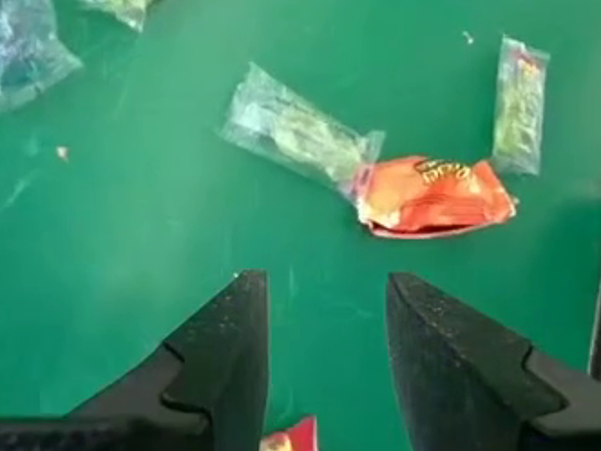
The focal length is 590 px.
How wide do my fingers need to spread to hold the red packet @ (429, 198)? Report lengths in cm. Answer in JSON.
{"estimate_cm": 3.7}
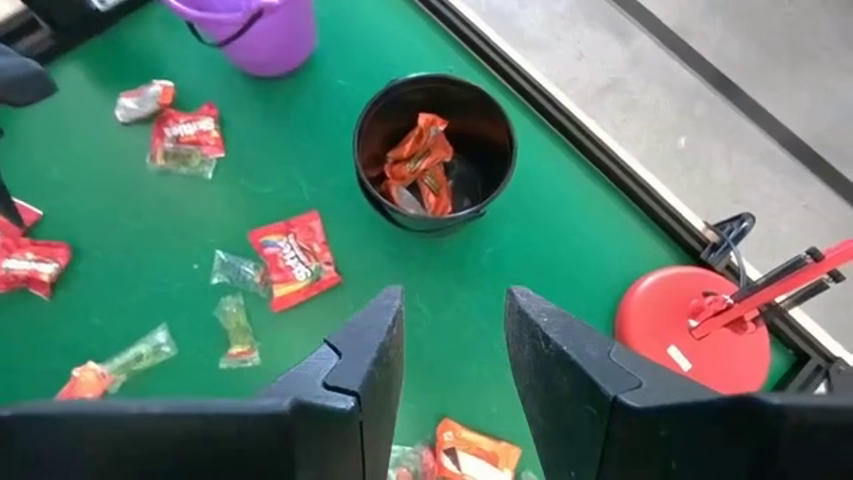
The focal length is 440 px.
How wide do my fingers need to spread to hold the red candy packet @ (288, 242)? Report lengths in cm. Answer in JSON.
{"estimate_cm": 6.6}
